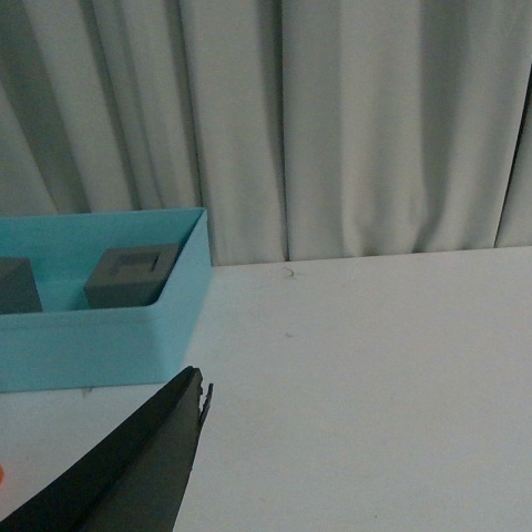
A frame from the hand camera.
Q1. Should you shift left or right to be lined up with the blue box at <109, 355>?
A1. For the blue box at <109, 355>, it's left.

Q2. if the hand moves 10 cm straight ahead, does it still fall short of the blue box at <109, 355>
Answer yes or no.
A2. Yes.

